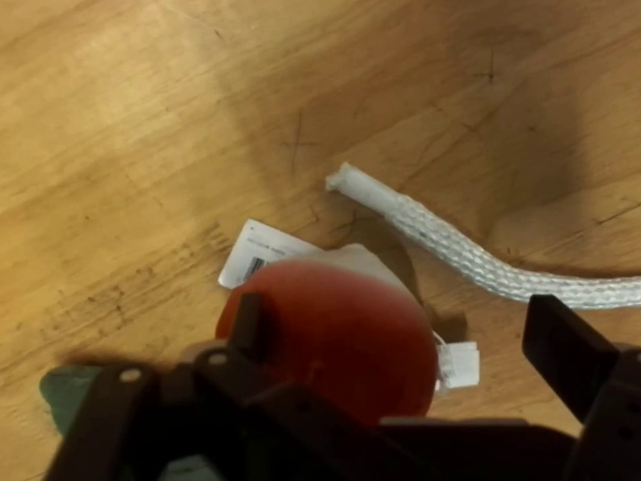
- camera range to the spot at <167, 168> (meters): 0.19
- camera-to-spot at <507, 33> distance (meters): 0.18
- the spot at <555, 189> observed depth (meters): 0.20
- d(the spot at <555, 189>, the spot at <368, 365>) (meters): 0.11
- estimated 3D distance, the spot at <93, 306> to the spot at <507, 33> (meters): 0.20
